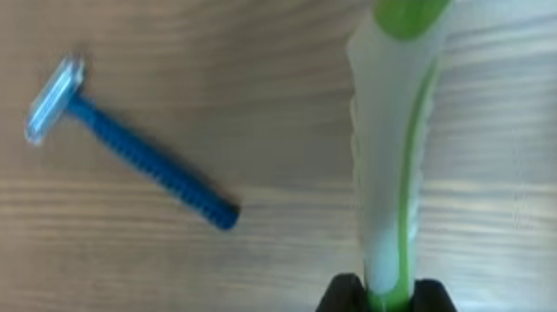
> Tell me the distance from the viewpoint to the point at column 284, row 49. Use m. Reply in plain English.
Maybe 0.299 m.
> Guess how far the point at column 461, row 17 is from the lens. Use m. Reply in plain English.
Looks like 0.275 m.
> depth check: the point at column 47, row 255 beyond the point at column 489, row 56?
yes
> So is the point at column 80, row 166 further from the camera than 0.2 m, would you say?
yes
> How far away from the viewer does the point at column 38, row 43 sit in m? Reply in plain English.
I'd estimate 0.327 m.
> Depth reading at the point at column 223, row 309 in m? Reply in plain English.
Depth: 0.354 m.
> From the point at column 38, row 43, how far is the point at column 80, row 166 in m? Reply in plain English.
Somewhere around 0.066 m.
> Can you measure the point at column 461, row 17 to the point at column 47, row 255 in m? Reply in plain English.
Close to 0.257 m.
